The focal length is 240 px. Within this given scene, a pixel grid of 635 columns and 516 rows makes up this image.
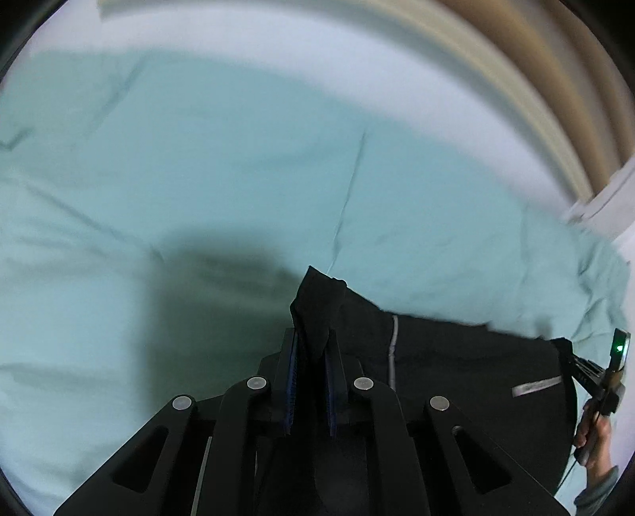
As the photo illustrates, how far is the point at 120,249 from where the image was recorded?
147 mm

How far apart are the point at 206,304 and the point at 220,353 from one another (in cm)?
3.5

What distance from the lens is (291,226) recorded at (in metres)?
0.213

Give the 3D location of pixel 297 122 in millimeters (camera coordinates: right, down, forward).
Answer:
(-18, -176, 253)

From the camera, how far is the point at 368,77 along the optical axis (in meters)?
0.315

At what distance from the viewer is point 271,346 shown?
0.547ft

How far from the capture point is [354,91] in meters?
0.342

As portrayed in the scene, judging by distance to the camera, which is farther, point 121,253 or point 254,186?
point 254,186

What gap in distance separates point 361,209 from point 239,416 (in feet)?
0.763

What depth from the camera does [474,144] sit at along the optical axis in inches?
15.51

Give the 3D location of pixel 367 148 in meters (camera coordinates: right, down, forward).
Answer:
(0.070, -0.155, 0.279)

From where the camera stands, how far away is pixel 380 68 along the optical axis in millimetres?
299

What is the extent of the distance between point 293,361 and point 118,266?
0.151m

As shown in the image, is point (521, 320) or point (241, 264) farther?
point (521, 320)

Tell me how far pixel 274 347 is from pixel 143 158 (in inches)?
8.65

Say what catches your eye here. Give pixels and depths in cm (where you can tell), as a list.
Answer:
- mint-green bed sheet (199, 178): 19.6 cm
- black garment (455, 365)

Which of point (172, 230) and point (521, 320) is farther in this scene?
point (521, 320)

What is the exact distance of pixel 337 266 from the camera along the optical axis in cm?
21.3
